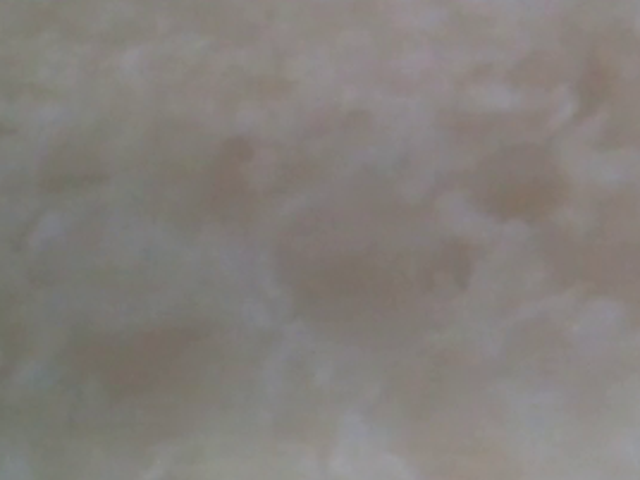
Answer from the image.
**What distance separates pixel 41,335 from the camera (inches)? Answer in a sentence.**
The depth is 13.4 inches.

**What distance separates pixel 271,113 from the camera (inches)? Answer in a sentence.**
The depth is 14.8 inches.

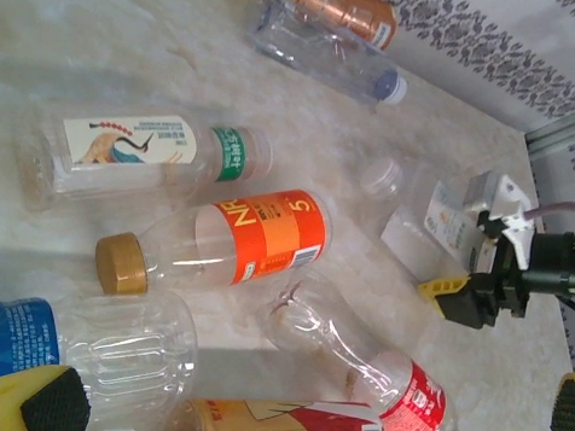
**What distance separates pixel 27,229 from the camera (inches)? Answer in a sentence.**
The depth is 11.4 inches.

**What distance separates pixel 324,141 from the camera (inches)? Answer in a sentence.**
The depth is 18.4 inches.

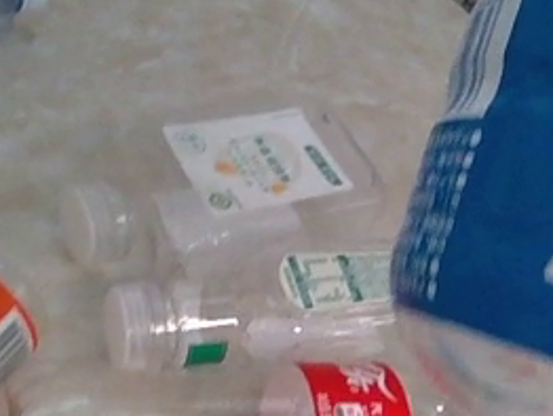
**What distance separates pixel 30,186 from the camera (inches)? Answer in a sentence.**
The depth is 17.1 inches.

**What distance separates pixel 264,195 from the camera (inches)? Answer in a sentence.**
The depth is 16.3 inches.

